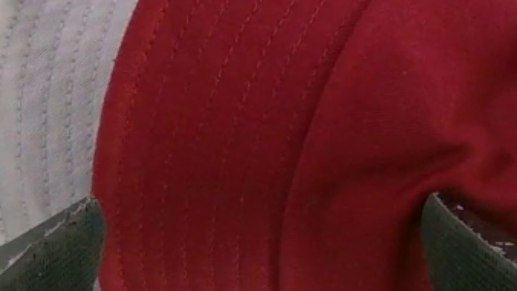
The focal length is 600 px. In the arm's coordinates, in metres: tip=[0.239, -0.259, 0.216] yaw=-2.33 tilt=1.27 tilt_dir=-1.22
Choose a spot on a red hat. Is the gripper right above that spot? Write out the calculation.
Red hat: at (347, 49)
Going straight down, the gripper lands at: (170, 208)
Offset right in the picture ≈ 0.012 m
Offset up in the picture ≈ 0.040 m
Picture right, in the arm's axes = (cos(yaw), sin(yaw)) = (cos(-2.33), sin(-2.33)) = (-0.688, -0.725)
Picture up, in the arm's axes = (-sin(yaw), cos(yaw)) = (0.725, -0.688)
Move = offset right × picture right + offset up × picture up = 0.012 × (-0.688, -0.725) + 0.040 × (0.725, -0.688) = (0.021, -0.036) m
Goal = tip + move = (0.239, -0.259) + (0.021, -0.036) = (0.260, -0.295) m
Length of the move = √(0.021² + (-0.036)²) = 0.042 m
Lined up (within 0.02 m)? 0.042 ≥ 0.02, so no
